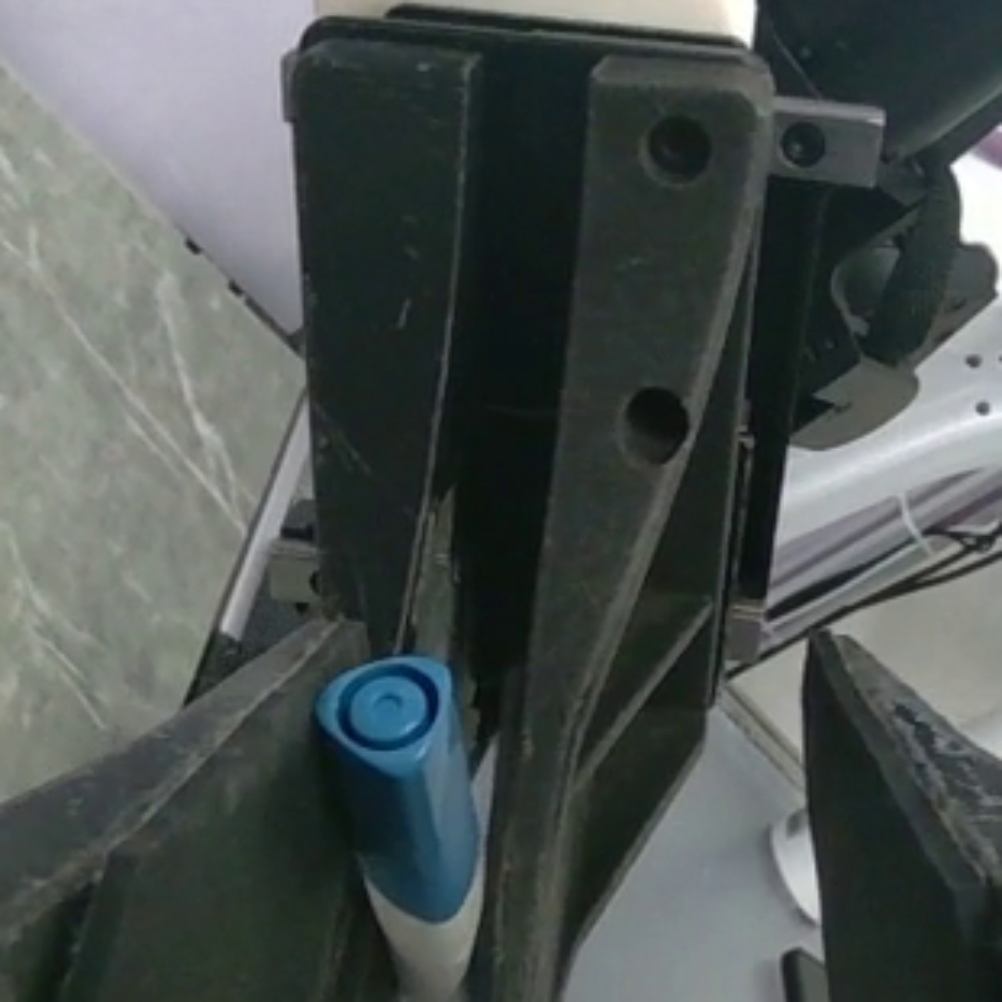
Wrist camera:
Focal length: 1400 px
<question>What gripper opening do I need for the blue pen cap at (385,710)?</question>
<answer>1.2 cm</answer>
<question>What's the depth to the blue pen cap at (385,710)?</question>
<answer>12.5 cm</answer>
